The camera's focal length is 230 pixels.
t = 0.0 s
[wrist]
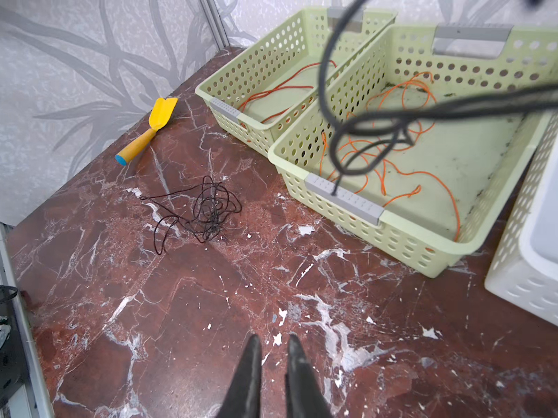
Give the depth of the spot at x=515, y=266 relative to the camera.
0.174 m
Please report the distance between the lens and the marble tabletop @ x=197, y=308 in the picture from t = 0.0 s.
0.286 m
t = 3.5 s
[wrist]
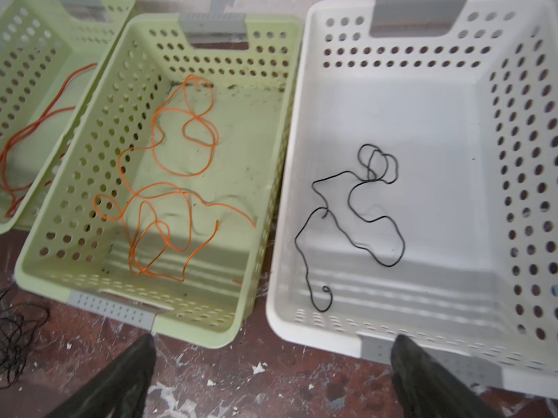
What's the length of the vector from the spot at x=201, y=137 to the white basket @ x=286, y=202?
0.185 m
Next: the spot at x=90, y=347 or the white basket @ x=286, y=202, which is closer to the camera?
the white basket @ x=286, y=202
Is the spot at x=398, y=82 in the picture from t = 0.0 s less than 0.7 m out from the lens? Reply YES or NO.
YES
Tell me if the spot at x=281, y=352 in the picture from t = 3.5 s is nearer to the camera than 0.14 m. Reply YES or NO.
NO
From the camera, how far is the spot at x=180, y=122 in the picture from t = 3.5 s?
0.320 m
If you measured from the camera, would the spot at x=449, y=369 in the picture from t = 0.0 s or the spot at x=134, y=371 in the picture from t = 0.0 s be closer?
the spot at x=449, y=369 in the picture from t = 0.0 s
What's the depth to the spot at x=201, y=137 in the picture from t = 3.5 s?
0.309 m
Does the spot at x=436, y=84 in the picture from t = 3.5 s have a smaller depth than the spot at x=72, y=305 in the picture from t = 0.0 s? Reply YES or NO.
YES
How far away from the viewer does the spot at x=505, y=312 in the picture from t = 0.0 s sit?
0.214 m
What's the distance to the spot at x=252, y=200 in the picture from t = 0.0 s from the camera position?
0.357 m
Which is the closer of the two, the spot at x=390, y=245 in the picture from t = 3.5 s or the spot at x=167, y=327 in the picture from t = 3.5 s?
the spot at x=167, y=327 in the picture from t = 3.5 s
